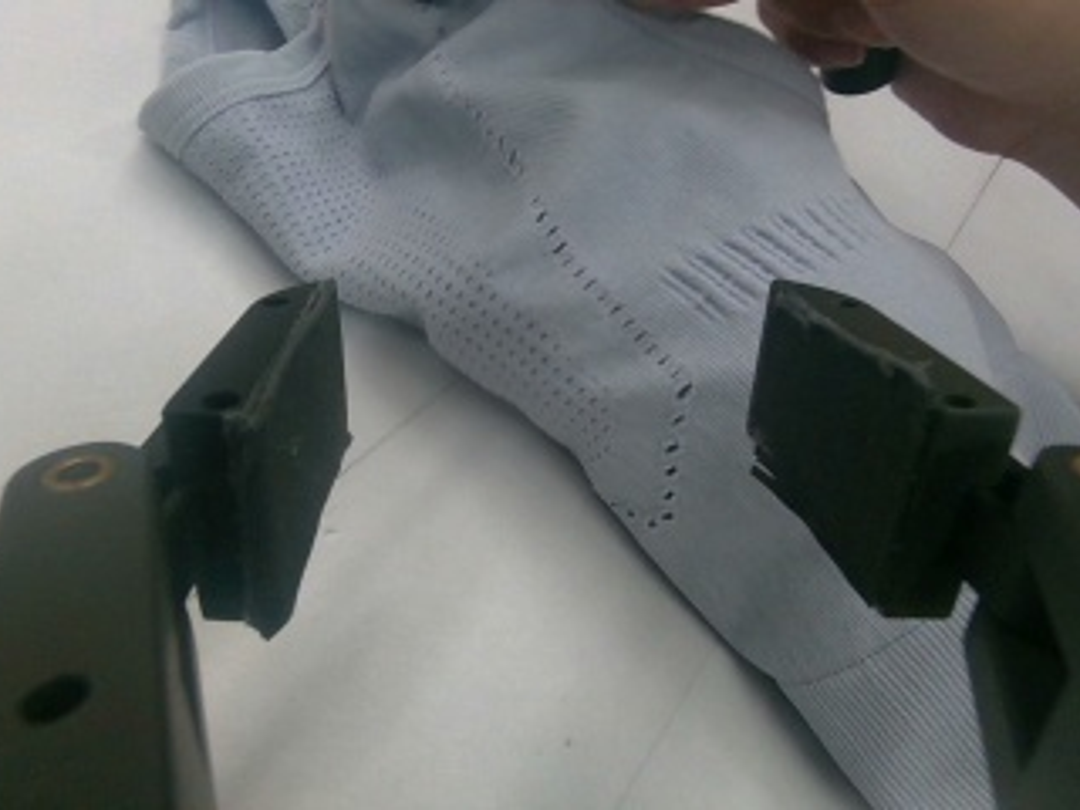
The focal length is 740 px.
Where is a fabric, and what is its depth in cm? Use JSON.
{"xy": [548, 173], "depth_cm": 17.4}
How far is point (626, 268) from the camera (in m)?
0.167
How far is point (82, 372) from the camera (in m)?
0.160
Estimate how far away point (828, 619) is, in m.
0.163
